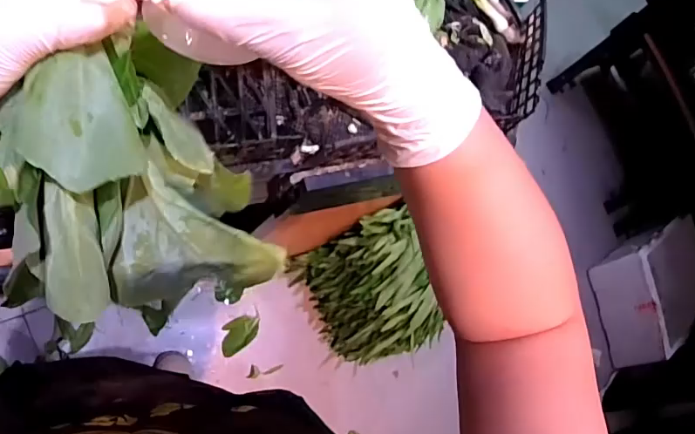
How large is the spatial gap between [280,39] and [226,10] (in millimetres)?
21

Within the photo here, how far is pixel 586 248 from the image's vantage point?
81.25 inches

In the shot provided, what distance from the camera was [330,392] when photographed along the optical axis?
4.691 feet

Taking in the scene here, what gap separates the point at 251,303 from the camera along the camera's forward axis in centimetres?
137.9

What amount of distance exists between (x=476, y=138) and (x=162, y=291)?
194 mm

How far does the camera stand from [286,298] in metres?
1.431

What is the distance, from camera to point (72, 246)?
0.206 metres

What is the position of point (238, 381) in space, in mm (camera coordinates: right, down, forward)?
(-257, 420, 1300)

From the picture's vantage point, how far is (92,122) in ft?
0.638

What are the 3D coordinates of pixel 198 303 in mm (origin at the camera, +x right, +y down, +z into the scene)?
(-365, 221, 1305)

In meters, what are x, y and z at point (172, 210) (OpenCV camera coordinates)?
(-0.084, -0.003, 0.251)

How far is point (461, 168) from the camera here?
239mm

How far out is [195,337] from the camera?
1.281m

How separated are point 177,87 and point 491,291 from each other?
0.222 m

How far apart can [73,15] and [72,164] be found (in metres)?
0.058

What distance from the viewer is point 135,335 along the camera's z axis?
3.985 feet

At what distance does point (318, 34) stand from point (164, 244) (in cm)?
14.5
